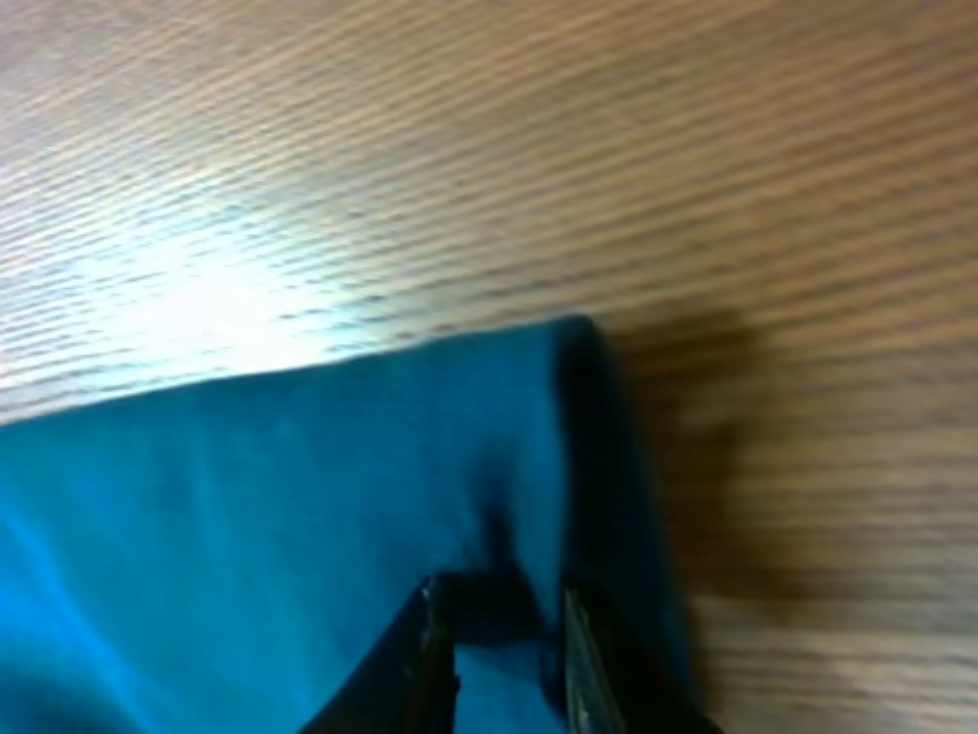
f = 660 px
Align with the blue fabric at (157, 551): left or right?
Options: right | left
left
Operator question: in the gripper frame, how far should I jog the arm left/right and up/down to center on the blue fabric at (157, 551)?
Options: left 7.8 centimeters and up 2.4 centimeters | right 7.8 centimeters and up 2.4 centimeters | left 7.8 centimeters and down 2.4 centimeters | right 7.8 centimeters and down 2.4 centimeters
left 7.8 centimeters and down 2.4 centimeters
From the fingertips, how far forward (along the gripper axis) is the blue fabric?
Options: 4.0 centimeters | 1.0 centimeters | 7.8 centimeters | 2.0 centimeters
4.0 centimeters
